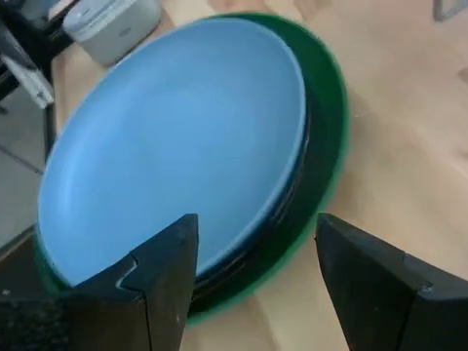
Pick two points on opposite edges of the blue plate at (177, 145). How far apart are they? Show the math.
True size ≈ 18.8 cm
Edge pixels: (65, 282), (281, 40)
Apparent size = √((281 - 65)² + (282 - 40)²) = 324 px
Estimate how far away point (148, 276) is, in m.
0.07
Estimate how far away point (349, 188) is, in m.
0.19
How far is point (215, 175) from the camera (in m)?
0.20
